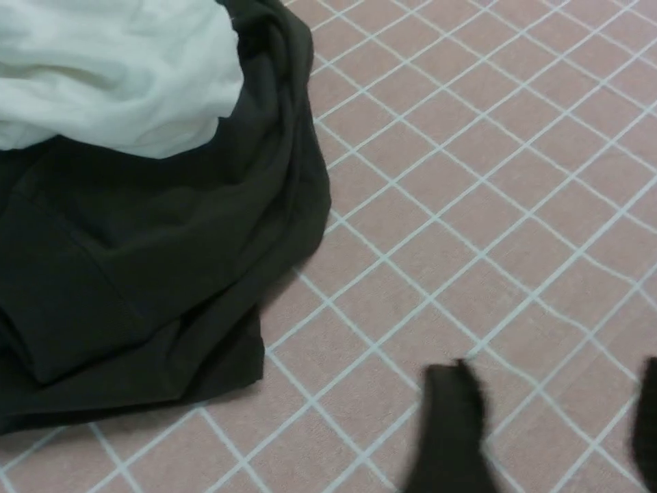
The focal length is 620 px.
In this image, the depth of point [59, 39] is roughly 35.3cm.
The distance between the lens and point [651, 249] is 40.1cm.
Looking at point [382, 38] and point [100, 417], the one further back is point [382, 38].
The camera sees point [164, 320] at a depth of 32.5cm.
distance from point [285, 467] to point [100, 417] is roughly 10.3cm
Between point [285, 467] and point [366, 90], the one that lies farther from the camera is point [366, 90].
